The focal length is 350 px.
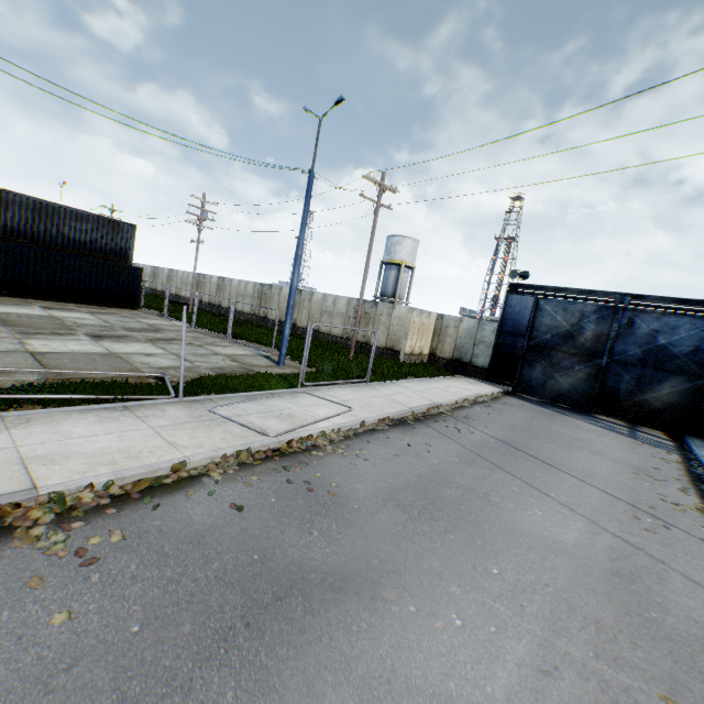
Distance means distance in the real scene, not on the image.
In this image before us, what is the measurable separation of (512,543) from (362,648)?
124 inches

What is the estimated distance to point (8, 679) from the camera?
2525 millimetres

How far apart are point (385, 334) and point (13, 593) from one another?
20.3 meters

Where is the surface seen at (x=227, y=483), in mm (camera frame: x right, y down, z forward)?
(-1966, 2070, 5543)

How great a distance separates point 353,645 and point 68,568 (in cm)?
291

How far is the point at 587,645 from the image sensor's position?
3.75m

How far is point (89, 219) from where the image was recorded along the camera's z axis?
23.6m

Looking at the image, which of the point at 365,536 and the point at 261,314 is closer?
the point at 365,536

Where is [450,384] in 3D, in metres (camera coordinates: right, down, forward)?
(5.01, 1.65, 17.91)

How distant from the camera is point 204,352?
14398 mm

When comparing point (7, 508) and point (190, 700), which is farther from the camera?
point (7, 508)

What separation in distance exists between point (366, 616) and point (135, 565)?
2.46 m

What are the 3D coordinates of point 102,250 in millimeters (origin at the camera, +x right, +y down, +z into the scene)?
(-17386, -7100, 24562)

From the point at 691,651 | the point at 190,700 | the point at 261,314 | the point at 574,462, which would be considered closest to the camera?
the point at 190,700

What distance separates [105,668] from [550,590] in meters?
4.81

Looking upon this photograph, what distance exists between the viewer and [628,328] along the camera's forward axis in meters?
17.6

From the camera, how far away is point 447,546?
5.00 meters

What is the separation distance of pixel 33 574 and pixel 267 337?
1863 centimetres

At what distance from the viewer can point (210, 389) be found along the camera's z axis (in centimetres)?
980

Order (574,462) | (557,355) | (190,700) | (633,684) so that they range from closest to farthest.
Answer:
(190,700) → (633,684) → (574,462) → (557,355)

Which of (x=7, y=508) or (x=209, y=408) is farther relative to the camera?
(x=209, y=408)

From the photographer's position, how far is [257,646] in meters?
3.09

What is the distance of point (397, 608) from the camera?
3.76 metres
